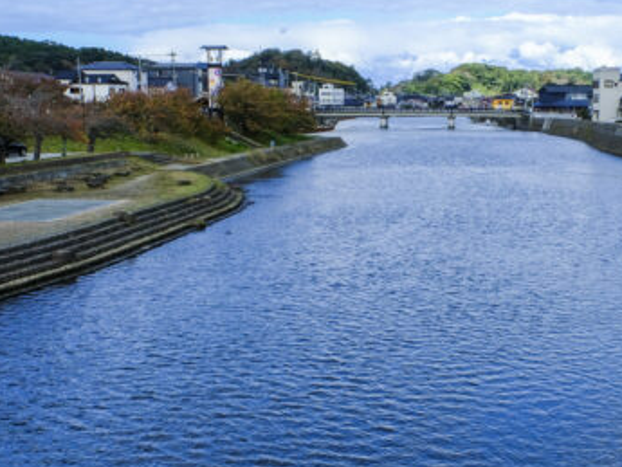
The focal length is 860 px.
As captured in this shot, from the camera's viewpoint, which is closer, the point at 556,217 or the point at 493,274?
the point at 493,274

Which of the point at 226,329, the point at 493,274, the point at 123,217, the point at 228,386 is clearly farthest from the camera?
the point at 123,217

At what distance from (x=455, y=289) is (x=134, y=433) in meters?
13.8

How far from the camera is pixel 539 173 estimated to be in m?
73.4

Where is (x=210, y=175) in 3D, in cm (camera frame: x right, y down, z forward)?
(-690, -401, 6294)

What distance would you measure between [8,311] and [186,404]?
10040 mm

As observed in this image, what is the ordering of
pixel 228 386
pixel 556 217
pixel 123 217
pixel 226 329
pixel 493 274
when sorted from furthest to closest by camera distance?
pixel 556 217
pixel 123 217
pixel 493 274
pixel 226 329
pixel 228 386

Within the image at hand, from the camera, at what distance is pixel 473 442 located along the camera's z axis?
591 inches

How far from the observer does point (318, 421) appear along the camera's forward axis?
1642 cm

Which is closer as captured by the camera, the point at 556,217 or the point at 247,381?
the point at 247,381

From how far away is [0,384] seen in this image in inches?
752

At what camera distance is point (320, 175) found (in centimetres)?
7351

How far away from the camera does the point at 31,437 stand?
16.2 m

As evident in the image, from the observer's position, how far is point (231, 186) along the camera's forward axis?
61942 mm

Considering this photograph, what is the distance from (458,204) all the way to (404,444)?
38.1 meters

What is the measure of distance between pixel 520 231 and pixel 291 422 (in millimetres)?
26399

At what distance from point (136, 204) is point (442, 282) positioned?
18380 millimetres

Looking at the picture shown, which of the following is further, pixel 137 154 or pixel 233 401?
pixel 137 154

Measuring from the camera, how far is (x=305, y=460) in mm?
14647

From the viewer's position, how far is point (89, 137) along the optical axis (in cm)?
6246

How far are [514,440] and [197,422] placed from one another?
5.95 meters

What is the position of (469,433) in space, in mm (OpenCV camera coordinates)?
(2895, 3660, 15409)

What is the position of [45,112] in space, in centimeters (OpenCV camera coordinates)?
(-1414, -651, 5004)
